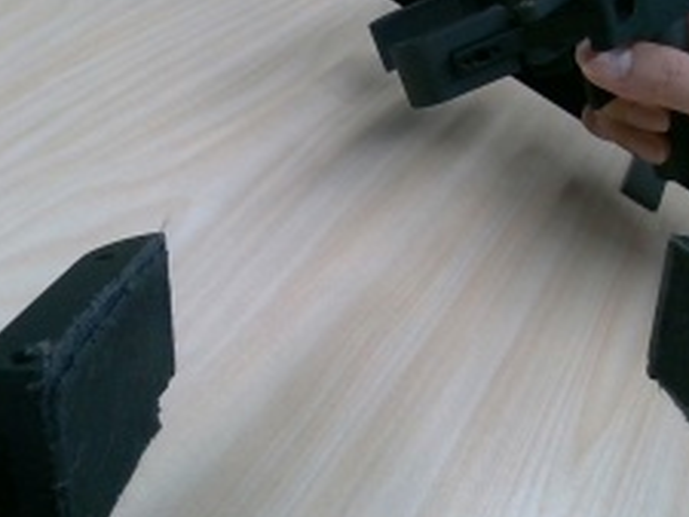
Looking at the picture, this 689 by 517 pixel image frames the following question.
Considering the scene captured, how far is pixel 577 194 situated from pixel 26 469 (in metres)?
0.311

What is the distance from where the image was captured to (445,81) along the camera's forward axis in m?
0.226

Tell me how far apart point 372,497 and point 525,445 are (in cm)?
6.2

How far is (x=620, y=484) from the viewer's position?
235 mm

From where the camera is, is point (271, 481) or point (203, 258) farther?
point (203, 258)

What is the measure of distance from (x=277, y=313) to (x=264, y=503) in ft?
0.215

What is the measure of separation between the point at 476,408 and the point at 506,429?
0.013 m

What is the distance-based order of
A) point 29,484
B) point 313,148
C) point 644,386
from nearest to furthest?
point 29,484
point 644,386
point 313,148

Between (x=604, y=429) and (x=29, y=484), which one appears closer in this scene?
(x=29, y=484)

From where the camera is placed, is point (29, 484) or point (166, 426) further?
point (166, 426)

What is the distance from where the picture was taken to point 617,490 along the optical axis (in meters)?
0.233

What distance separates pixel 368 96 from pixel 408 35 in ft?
0.151

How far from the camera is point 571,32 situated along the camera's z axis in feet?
0.695

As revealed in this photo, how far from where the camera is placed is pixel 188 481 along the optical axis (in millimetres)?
191

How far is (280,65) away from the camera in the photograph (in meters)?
0.323

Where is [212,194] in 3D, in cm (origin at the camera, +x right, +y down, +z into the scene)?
(-5.1, -2.5, 25.9)

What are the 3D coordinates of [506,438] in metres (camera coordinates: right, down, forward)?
(0.056, 0.063, 0.232)

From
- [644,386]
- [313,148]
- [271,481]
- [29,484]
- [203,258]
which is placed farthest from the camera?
[313,148]

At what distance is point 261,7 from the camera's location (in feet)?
1.149

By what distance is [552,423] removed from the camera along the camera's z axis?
0.242m

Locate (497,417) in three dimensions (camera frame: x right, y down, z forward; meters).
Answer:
(0.054, 0.056, 0.236)

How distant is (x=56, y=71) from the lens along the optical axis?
10.81 inches

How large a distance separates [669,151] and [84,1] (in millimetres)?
270
